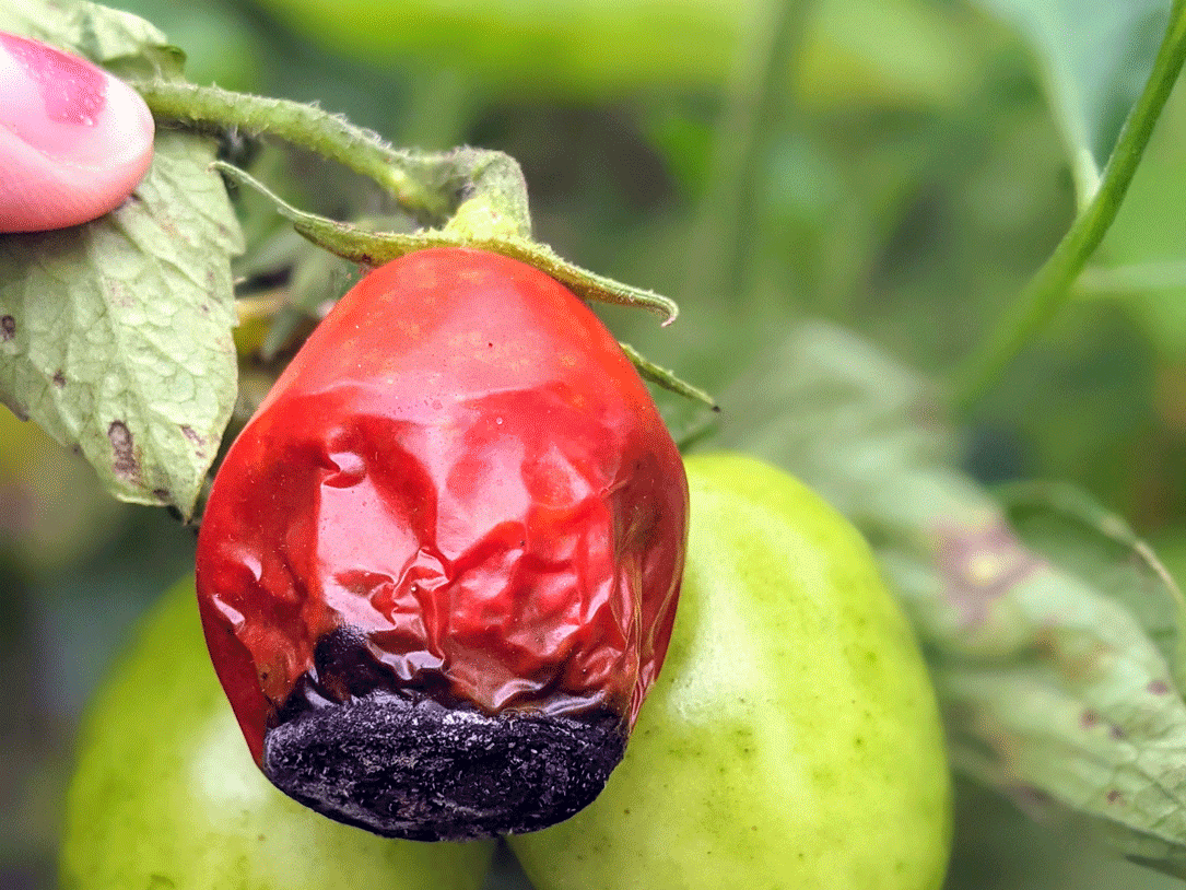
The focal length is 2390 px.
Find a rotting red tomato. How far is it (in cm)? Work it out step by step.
Position in the image: (448, 553)
Edge pixels: (407, 836), (490, 254)
Span in the image = sqrt((490 - 407)**2 + (836 - 254)**2) = 588 px
Physical span ~ 5.0 cm
Distance = focal length * physical span / span in the image = 2390 * 5.0 / 588 = 20.3 cm
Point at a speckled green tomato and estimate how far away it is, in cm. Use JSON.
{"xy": [763, 770], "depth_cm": 22.4}
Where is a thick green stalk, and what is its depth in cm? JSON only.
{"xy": [1092, 214], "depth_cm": 23.6}
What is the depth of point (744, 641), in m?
0.226
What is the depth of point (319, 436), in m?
0.202
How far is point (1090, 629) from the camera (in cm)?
24.6
